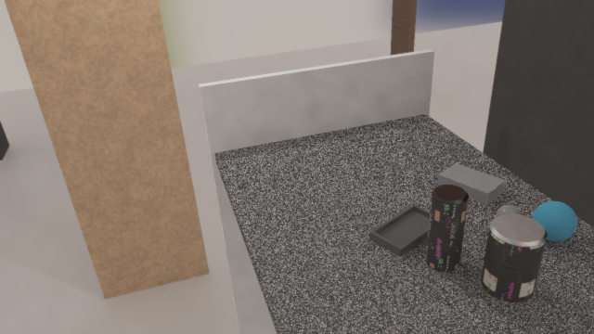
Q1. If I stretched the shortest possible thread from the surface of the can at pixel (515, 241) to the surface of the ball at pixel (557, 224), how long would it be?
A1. 9 centimetres

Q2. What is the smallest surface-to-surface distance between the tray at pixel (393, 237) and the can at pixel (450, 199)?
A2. 3 centimetres

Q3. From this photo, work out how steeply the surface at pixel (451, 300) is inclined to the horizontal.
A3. 0°

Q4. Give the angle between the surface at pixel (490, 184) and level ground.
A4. 1°

